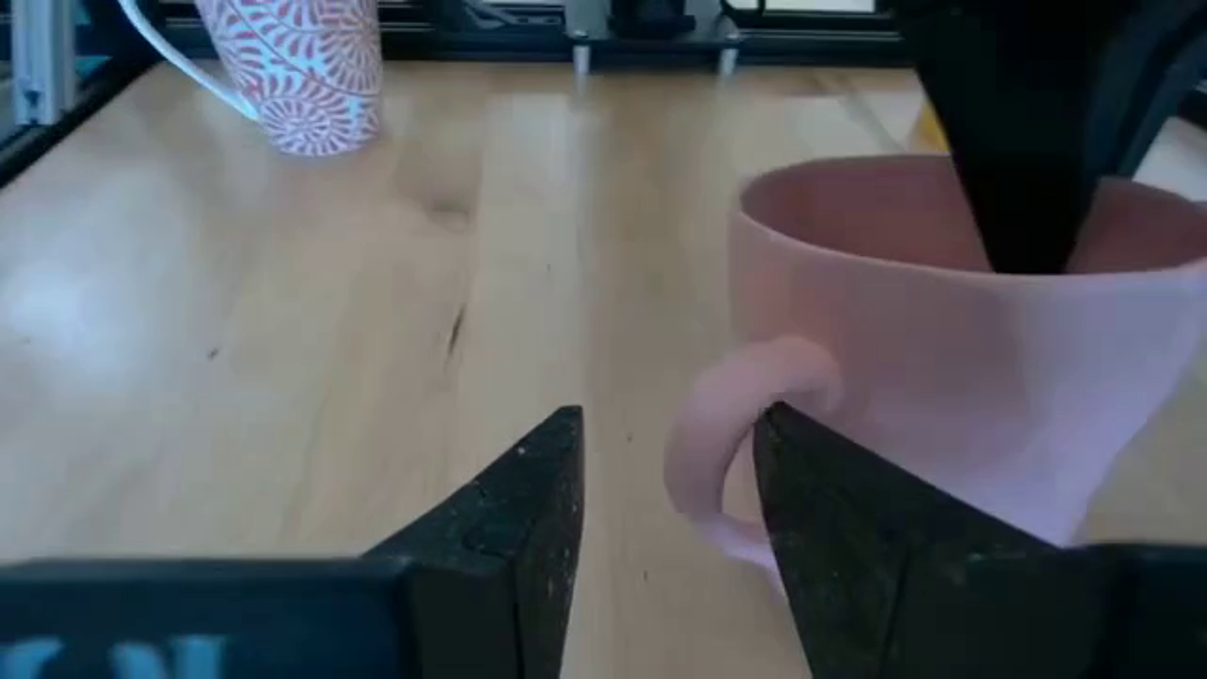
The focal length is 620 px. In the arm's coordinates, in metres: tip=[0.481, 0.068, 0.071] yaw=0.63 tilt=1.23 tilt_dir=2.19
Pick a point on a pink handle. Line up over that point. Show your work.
Pink handle: at (785, 366)
Going straight down, the gripper lands at: (636, 641)
Offset right in the image ≈ 0.019 m
Offset up in the image ≈ 0.004 m
Image right, in the arm's axes = (cos(yaw), sin(yaw)) = (cos(0.63), sin(0.63)) = (0.808, 0.589)
Image up, in the arm's axes = (-sin(yaw), cos(yaw)) = (-0.589, 0.808)
Move = offset right · image right + offset up · image up = 0.019 · (0.808, 0.589) + 0.004 · (-0.589, 0.808) = (0.013, 0.014) m
Target = tip + move = (0.481, 0.068) + (0.013, 0.014) = (0.494, 0.082) m
Length of the move = √(0.013² + 0.014²) = 0.019 m
Lined up to begin with (within 0.02 m)? 0.019 < 0.02, so yes
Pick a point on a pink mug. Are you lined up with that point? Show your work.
Pink mug: at (994, 376)
Going straight down, the gripper lands at: (636, 641)
Offset right in the image ≈ 0.050 m
Offset up in the image ≈ -0.003 m
Image right, in the arm's axes = (cos(yaw), sin(yaw)) = (cos(0.63), sin(0.63)) = (0.808, 0.589)
Image up, in the arm's axes = (-sin(yaw), cos(yaw)) = (-0.589, 0.808)
Move = offset right · image right + offset up · image up = 0.050 · (0.808, 0.589) + (-0.003) · (-0.589, 0.808) = (0.042, 0.027) m
Target = tip + move = (0.481, 0.068) + (0.042, 0.027) = (0.523, 0.095) m
Length of the move = √(0.042² + 0.027²) = 0.050 m
Lined up (within 0.02 m)? 0.050 ≥ 0.02, so no
